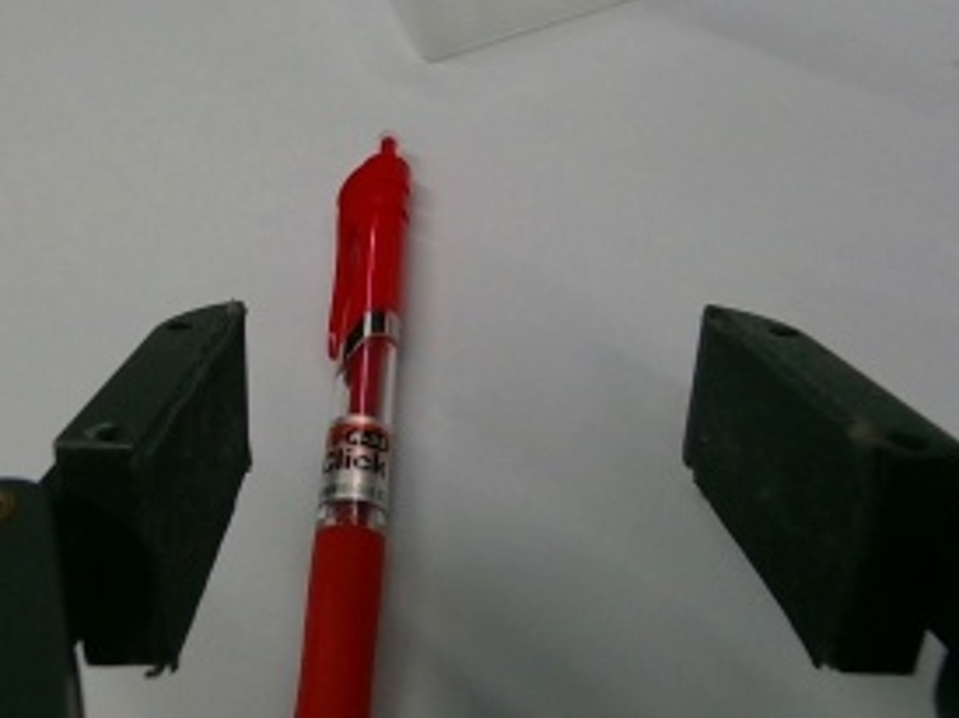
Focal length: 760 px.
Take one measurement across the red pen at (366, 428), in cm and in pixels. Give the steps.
True size ≈ 1.1 cm
Edges: (331, 426), (394, 431)
Size in the image = √((394 - 331)² + (431 - 426)²) = 63 px
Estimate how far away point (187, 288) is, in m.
0.171
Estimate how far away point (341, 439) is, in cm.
13.3
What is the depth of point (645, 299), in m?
0.150
